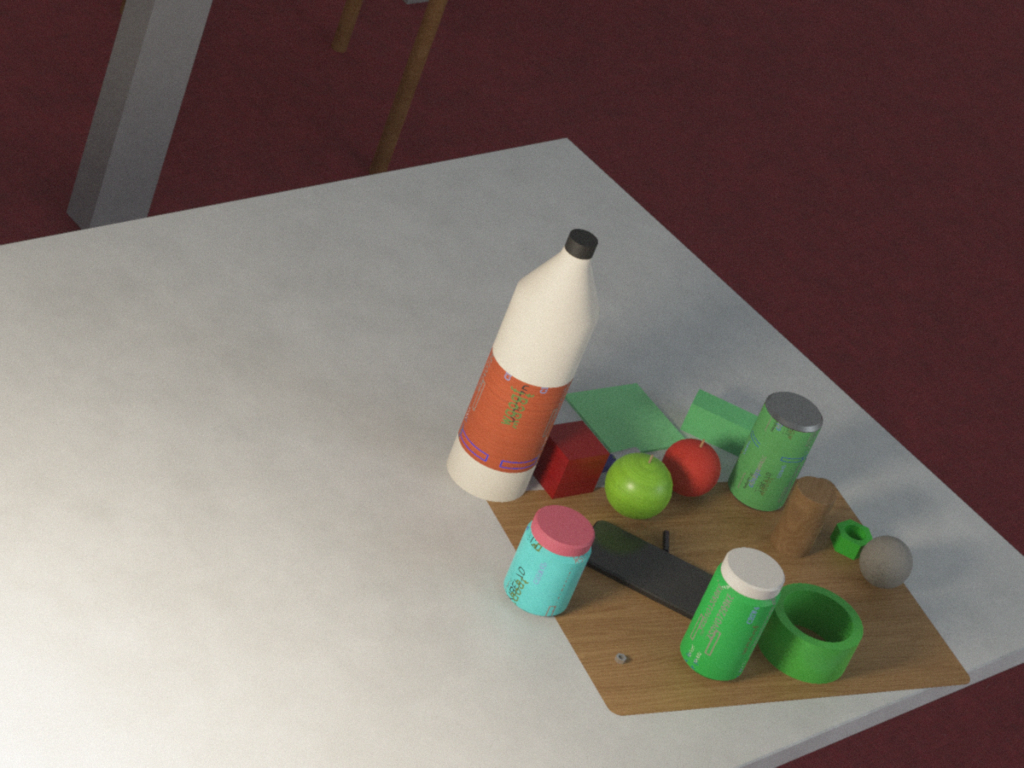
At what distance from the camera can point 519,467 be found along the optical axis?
295.4 cm

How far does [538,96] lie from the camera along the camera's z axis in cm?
513.4

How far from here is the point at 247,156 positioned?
4.675m

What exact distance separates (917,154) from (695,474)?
8.186ft

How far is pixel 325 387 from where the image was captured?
303.7cm

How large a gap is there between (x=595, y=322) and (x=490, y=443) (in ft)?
0.568

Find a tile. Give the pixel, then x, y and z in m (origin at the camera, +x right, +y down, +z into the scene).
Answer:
[625, 418], at (0.124, 0.038, 3.163)

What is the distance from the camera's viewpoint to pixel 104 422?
9.426ft

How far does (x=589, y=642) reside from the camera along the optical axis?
9.337ft

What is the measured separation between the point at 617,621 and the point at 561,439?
22.2 centimetres

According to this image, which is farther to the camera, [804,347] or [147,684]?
[804,347]

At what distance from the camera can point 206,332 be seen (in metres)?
3.046

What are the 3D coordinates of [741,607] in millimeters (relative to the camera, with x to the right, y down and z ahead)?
(223, 217, 2799)

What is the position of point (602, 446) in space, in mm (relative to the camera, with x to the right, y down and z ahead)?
(94, 66, 3018)

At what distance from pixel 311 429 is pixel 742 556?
47.6 centimetres

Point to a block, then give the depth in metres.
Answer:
(718, 422), 3.168 metres

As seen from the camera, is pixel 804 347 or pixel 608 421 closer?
pixel 608 421

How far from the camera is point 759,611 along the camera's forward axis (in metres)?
2.804

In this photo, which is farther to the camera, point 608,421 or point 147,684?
point 608,421
